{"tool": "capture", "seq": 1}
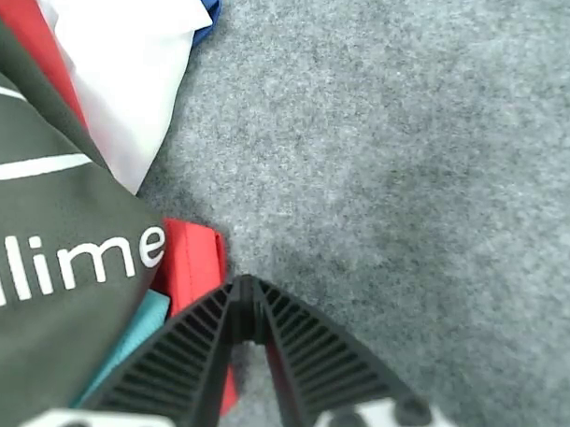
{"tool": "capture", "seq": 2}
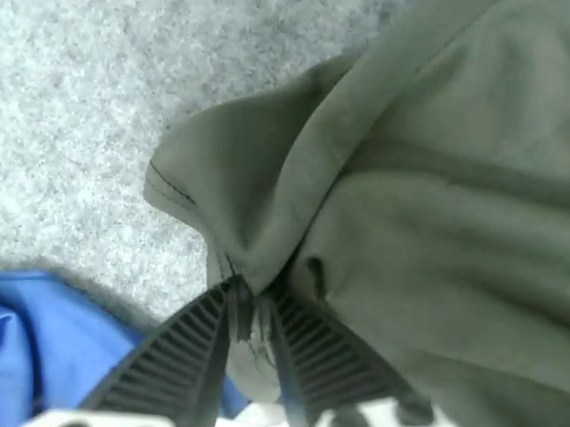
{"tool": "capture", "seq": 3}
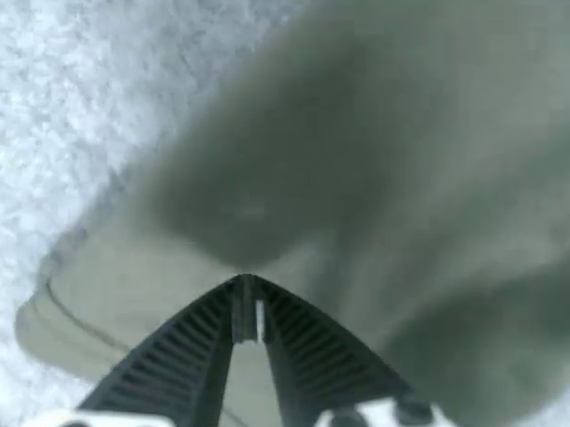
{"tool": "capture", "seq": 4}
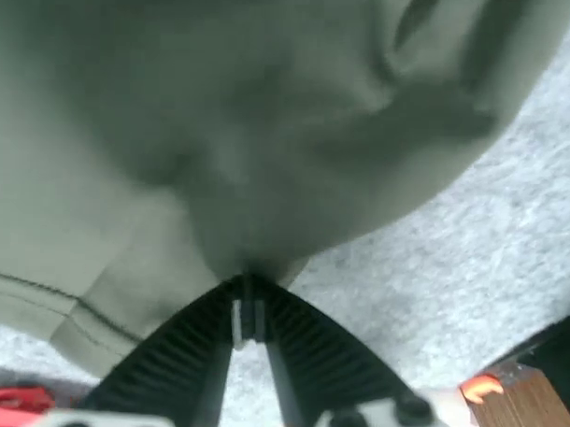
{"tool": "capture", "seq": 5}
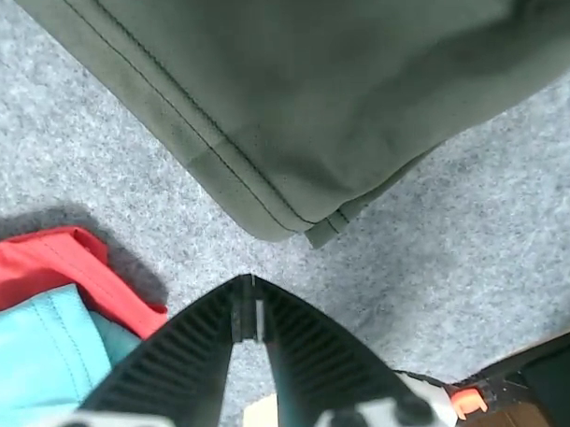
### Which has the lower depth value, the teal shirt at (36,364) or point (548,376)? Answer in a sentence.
Of the teal shirt at (36,364) and point (548,376), the lower depth value goes to the teal shirt at (36,364).

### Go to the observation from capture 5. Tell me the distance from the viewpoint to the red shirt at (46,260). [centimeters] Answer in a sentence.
Relative to the camera, the red shirt at (46,260) sits at a depth of 17.5 cm.

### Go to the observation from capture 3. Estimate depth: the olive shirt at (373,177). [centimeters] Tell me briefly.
The olive shirt at (373,177) sits 12.2 cm from the camera.

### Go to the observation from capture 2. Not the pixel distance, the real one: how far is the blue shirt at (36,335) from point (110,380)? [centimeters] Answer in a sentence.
As the crow flies, the blue shirt at (36,335) to point (110,380) is 9.7 cm.

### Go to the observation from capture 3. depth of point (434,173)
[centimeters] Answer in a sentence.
Seen from the camera, point (434,173) lies at a depth of 12.3 cm.

